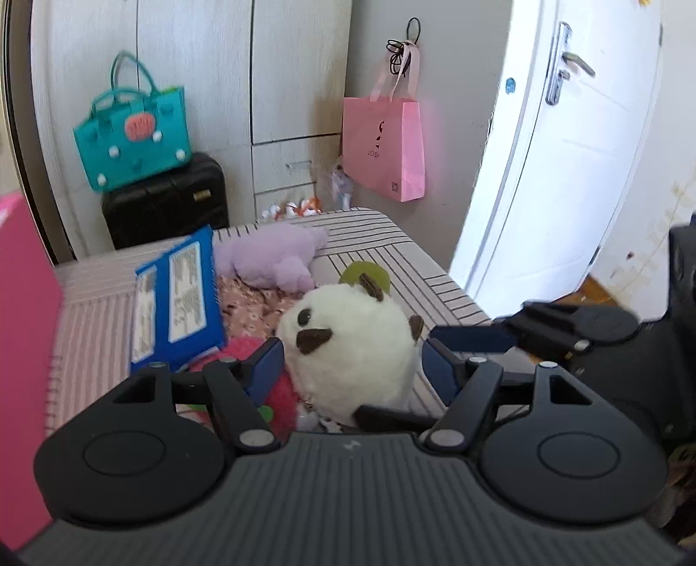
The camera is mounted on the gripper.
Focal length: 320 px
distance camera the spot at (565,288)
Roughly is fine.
The depth is 126 centimeters.

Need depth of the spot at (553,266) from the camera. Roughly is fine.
Approximately 107 centimeters.

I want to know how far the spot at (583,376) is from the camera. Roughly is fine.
Roughly 11 centimeters from the viewpoint.

